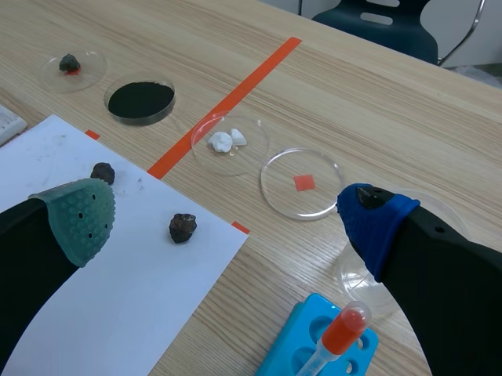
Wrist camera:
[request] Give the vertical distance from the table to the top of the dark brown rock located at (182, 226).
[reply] 21 millimeters.
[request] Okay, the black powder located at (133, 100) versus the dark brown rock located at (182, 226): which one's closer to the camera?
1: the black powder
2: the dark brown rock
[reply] 2: the dark brown rock
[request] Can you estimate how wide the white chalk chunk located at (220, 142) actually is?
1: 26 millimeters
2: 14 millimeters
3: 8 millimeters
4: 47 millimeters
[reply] 1: 26 millimeters
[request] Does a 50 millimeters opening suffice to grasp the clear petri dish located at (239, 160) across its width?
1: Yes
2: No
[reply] 2: No
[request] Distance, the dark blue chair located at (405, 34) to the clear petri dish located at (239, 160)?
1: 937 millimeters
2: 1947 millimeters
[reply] 1: 937 millimeters
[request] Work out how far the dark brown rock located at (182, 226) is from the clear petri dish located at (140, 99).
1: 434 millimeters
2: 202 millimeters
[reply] 2: 202 millimeters
